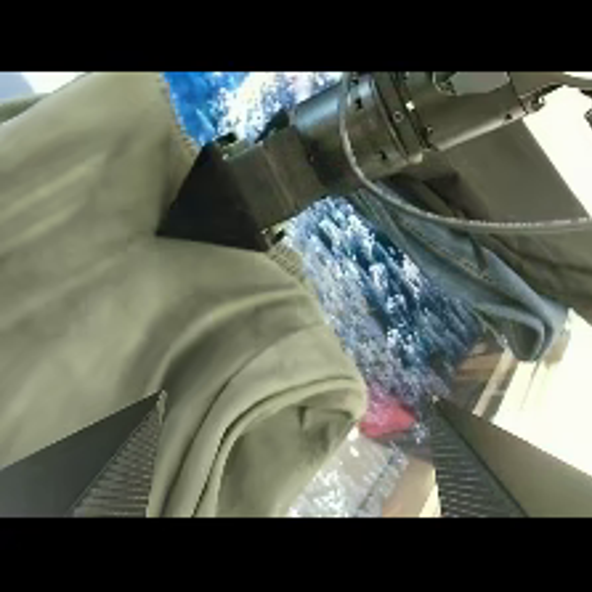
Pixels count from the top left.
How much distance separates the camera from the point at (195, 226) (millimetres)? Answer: About 304mm from the camera.
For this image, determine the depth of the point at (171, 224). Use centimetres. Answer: It's roughly 30.3cm from the lens.
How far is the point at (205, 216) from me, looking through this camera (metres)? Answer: 0.302m.
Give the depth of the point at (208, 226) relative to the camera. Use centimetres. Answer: 30.4cm from the camera.
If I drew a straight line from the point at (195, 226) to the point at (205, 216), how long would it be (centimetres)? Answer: Just about 0.8cm.
